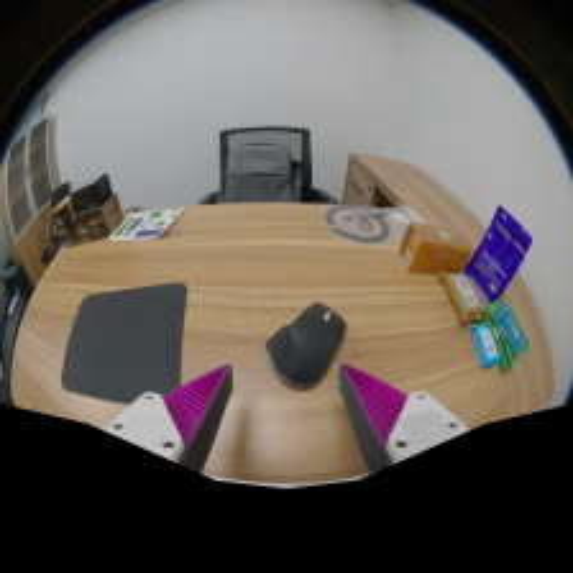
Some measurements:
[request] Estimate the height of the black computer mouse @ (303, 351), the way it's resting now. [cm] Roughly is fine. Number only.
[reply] 5
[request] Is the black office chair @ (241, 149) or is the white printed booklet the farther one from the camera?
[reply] black office chair
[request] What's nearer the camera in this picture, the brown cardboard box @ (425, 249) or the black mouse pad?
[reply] black mouse pad
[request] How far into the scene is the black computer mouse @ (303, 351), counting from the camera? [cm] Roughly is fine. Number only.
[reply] 24
